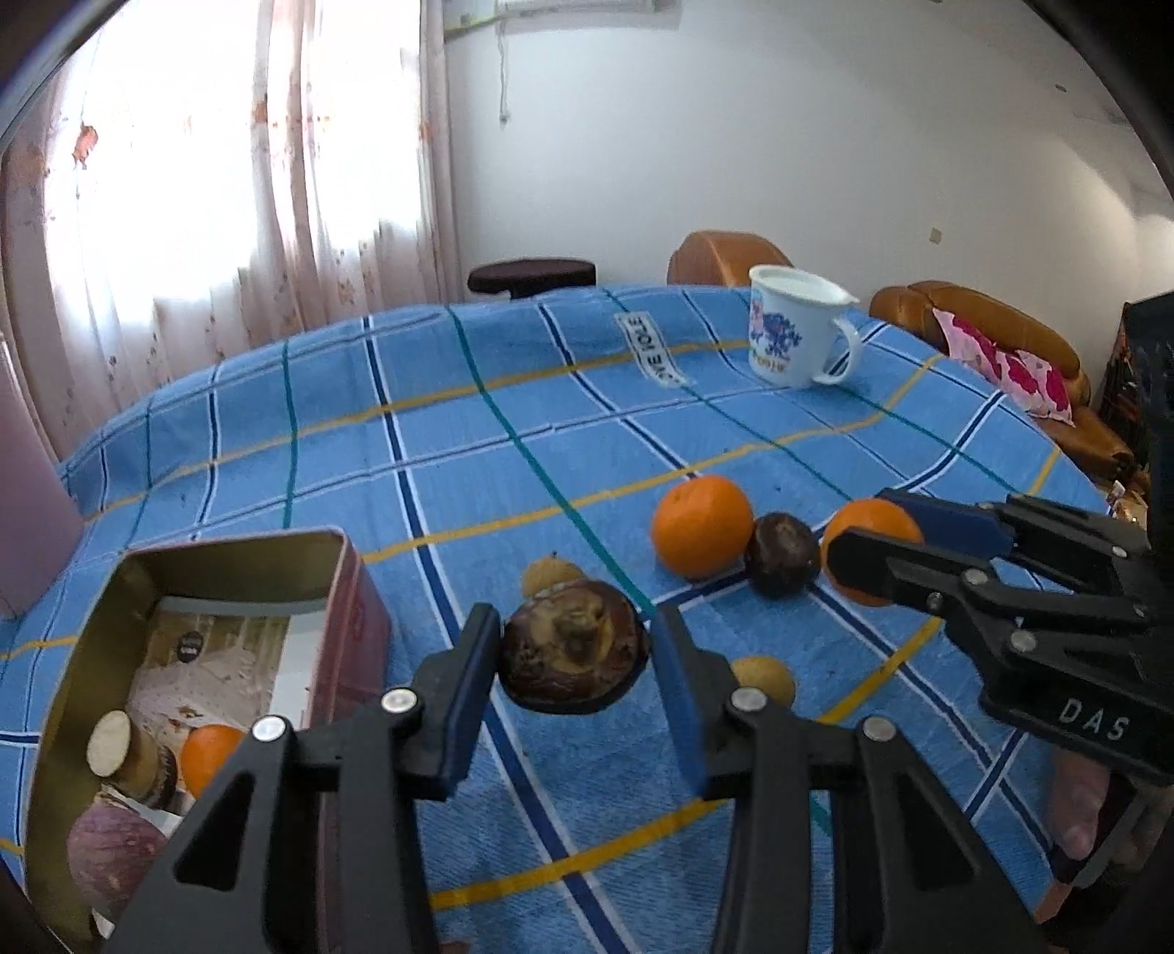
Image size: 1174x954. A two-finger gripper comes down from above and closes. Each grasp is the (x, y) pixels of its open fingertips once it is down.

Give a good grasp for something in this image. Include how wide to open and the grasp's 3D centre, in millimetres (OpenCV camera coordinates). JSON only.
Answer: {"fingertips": [[641, 506], [760, 592]], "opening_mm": 73, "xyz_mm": [55, 20, 196]}

